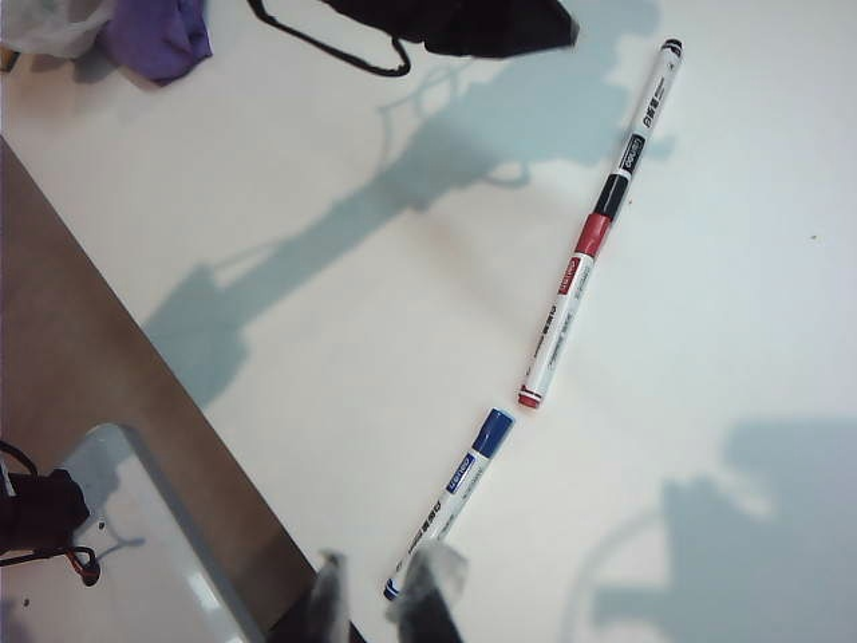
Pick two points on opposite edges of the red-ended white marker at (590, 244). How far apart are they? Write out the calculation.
Actual size ≈ 29.0 cm
Endpoints: (525, 405), (675, 39)
Size in the image = √((675 - 525)² + (405 - 39)²) = 396 px
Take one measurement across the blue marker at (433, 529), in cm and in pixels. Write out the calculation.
Actual size ≈ 14.7 cm
Endpoints: (390, 600), (505, 412)
Size in the image = √((505 - 390)² + (600 - 412)²) = 220 px
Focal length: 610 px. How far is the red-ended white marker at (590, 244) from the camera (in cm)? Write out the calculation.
Distance from the camera = focal length × actual size / size in the image = 610 × 29.0 / 396 = 44.7 cm
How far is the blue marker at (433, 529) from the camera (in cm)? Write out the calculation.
Distance from the camera = focal length × actual size / size in the image = 610 × 14.7 / 220 = 40.8 cm
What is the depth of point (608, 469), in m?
0.40
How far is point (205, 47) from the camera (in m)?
0.63
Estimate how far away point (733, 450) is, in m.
0.38
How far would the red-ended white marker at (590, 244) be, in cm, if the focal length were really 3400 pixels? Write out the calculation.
Distance from the camera = focal length × actual size / size in the image = 3400 × 29.0 / 396 = 249.0 cm
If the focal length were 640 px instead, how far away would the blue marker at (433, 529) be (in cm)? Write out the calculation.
Distance from the camera = focal length × actual size / size in the image = 640 × 14.7 / 220 = 42.8 cm
